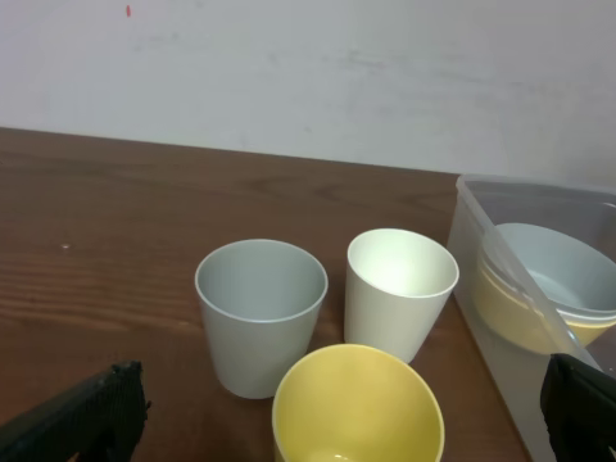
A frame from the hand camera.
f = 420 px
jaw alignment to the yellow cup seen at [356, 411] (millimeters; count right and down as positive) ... (12, 115)
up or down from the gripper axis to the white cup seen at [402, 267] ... down
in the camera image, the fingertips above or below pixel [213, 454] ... above
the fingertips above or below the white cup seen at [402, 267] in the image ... below
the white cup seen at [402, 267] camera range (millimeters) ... 321
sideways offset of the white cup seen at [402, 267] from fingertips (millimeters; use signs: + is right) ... 51
